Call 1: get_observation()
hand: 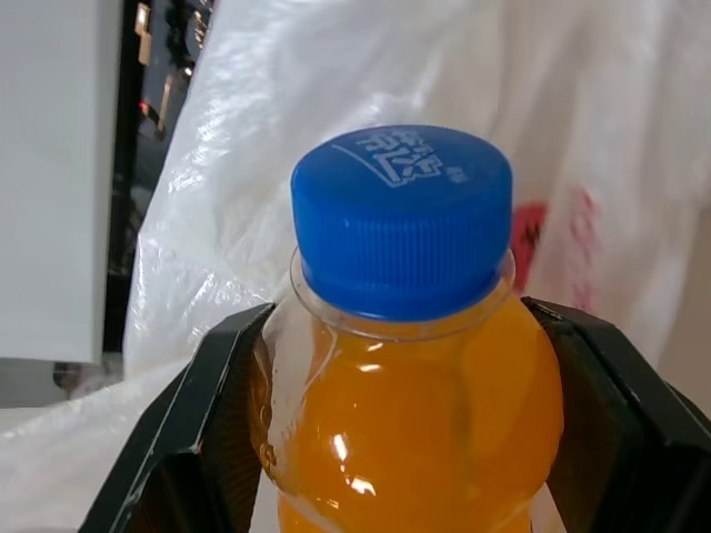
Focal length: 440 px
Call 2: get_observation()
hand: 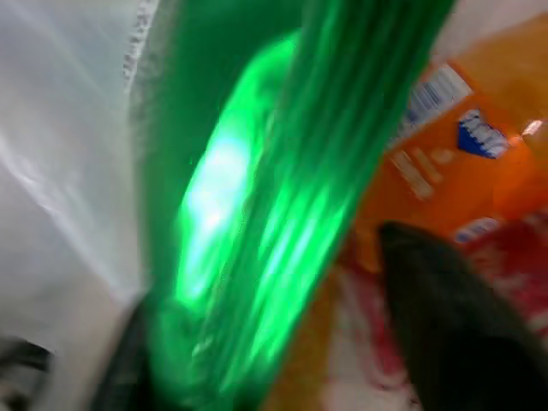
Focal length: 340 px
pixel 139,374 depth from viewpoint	6 cm.
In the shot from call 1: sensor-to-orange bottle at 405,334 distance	6 cm.
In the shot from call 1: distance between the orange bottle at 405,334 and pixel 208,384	3 cm.
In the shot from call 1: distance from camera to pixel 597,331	8 cm.
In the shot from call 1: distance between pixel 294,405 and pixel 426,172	4 cm.
